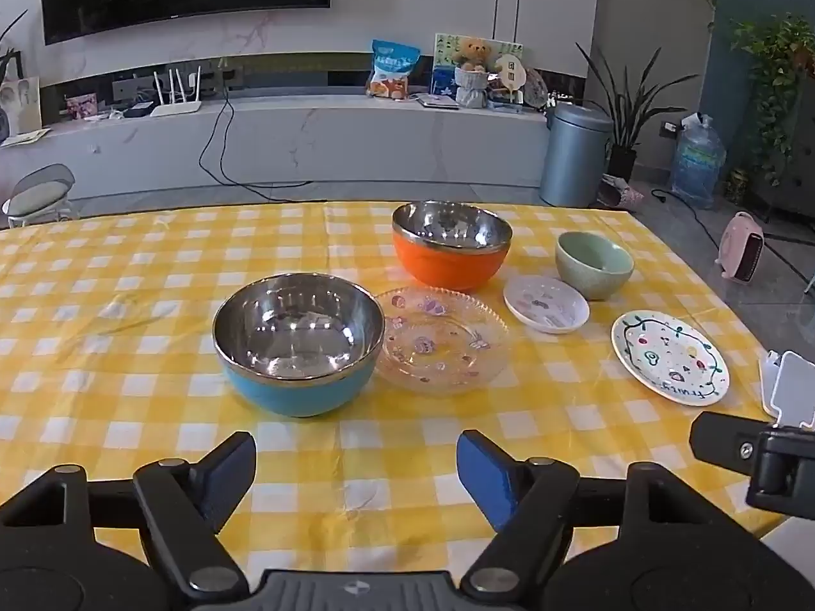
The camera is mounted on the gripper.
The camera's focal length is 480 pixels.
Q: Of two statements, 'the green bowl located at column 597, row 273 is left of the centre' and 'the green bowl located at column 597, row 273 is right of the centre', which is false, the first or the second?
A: the first
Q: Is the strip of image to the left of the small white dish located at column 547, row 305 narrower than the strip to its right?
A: no
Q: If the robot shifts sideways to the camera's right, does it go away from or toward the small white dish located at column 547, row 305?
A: toward
